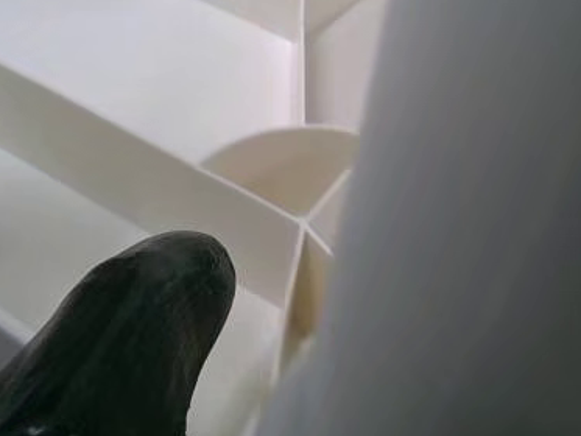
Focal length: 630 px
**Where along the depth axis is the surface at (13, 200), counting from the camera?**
0.171 m

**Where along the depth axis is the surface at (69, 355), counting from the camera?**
0.067 m

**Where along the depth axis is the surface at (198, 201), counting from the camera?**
0.144 m

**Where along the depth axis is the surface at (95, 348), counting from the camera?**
0.068 m

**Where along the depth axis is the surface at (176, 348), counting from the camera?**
0.075 m

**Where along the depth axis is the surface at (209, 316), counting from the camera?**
0.084 m

